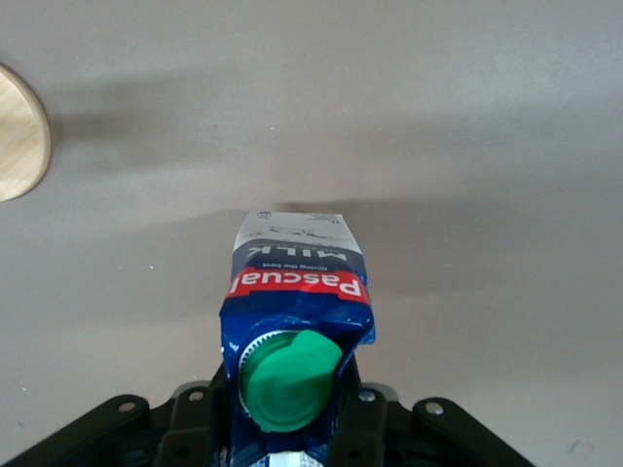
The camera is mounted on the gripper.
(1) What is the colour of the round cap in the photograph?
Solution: The round cap is green.
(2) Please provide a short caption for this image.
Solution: Pascual milk carton between gripper fingers
(3) Which object lies further away from the lens, point 481,337 or point 205,75?
Solution: Point 481,337.
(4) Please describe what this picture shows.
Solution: The picture shows a blue Pascual milk carton with a green cap between the black fingers of a gripper, above a plain greyish surface with part of a round, light wooden object visible at the left edge.
(5) Check if point 34,357 is closer to camera than the milk located at 294,332. Return a boolean.
Solution: False
